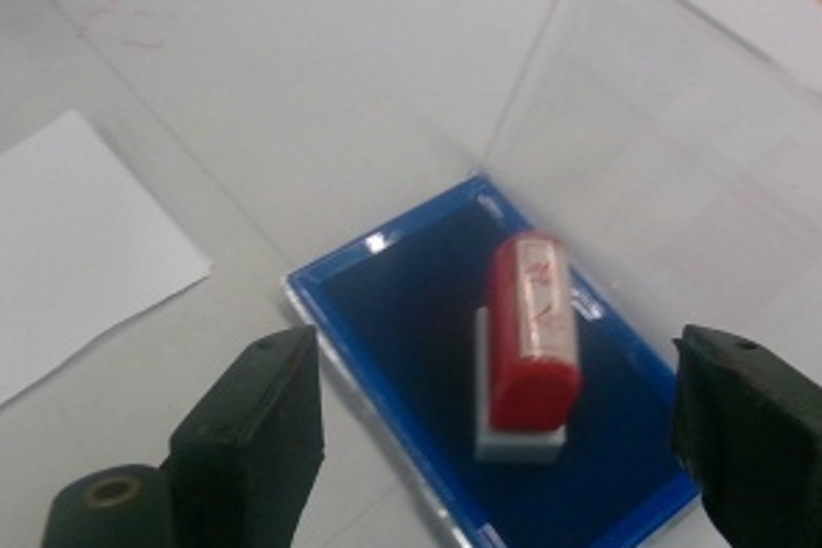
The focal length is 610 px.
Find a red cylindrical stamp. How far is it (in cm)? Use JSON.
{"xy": [532, 322], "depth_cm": 14.4}
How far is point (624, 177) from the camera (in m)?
0.224
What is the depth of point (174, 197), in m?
0.242
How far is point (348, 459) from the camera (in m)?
0.191
